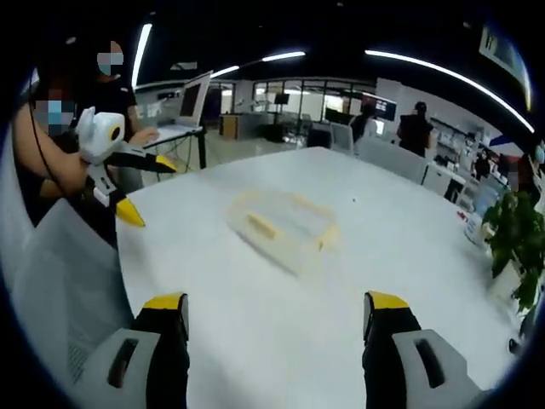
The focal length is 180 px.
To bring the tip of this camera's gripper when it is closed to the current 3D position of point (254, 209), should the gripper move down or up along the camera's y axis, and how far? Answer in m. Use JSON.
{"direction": "up", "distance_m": 0.057}

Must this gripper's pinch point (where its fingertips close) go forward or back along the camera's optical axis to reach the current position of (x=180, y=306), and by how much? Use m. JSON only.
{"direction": "back", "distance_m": 0.049}

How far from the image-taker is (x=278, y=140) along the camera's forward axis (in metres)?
4.519

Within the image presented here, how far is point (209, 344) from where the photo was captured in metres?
0.163

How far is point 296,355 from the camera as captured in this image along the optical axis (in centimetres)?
16.2

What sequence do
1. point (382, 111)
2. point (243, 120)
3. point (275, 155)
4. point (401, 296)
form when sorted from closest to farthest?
point (401, 296) < point (275, 155) < point (382, 111) < point (243, 120)

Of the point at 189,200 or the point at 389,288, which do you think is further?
the point at 189,200

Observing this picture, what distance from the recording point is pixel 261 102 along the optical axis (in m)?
4.989

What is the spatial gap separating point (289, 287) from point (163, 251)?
23.4 cm

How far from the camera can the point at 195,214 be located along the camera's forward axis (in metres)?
0.393

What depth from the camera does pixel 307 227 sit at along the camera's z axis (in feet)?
1.248

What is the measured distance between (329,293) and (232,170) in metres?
0.545

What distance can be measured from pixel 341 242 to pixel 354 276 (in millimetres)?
88

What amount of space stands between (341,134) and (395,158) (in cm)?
119.6

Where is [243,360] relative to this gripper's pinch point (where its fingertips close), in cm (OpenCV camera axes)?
(-4.7, 11.9, 2.4)

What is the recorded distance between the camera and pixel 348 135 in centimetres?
183.5

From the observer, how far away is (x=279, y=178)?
61.2cm

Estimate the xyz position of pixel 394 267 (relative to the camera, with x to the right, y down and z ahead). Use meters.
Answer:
(0.235, 0.114, 0.284)

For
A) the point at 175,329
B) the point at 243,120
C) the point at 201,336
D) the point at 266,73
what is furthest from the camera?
the point at 266,73

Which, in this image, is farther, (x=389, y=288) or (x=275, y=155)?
(x=275, y=155)

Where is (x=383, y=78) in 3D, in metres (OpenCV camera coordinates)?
(3.140, -3.788, 3.459)

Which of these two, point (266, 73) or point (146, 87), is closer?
point (146, 87)

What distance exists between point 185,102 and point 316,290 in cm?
91.5

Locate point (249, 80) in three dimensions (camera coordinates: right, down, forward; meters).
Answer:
(-0.843, -4.342, 4.891)

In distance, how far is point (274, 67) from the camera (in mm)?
4534

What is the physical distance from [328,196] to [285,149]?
143.30 inches

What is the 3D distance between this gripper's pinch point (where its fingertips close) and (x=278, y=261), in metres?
0.173
